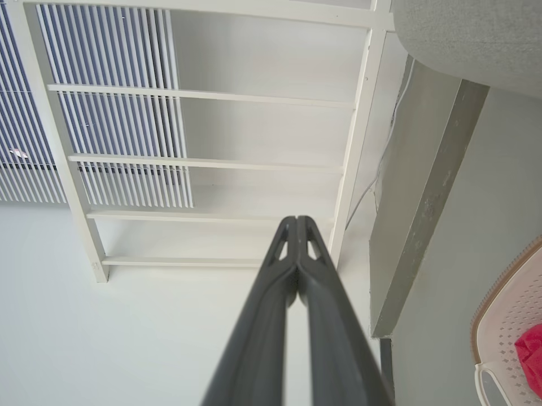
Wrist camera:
The offset in depth of the point at x=232, y=136 relative to the point at x=415, y=303 is 20 cm.
Of the point at x=136, y=391 and the point at x=446, y=146, the more remote from the camera is the point at x=136, y=391.
Looking through the camera, the point at x=418, y=362 is about 82 cm away.
In the comparison between the point at x=376, y=166 and the point at x=528, y=239, the closer to the camera is the point at x=528, y=239.
A string stretched from the point at x=232, y=136 to the point at x=418, y=362 would measure 100 cm.
